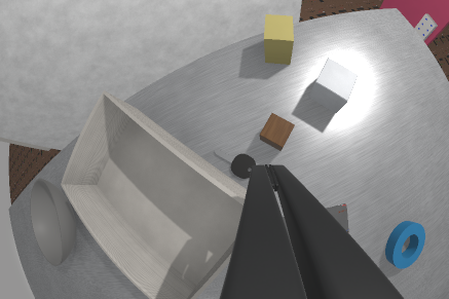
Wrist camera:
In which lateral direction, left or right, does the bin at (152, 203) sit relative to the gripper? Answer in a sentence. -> I'm going with left.
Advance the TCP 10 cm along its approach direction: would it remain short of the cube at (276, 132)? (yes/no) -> No
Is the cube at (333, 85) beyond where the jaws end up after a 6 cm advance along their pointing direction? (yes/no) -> Yes
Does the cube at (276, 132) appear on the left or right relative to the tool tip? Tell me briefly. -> Right, as far as I can tell.
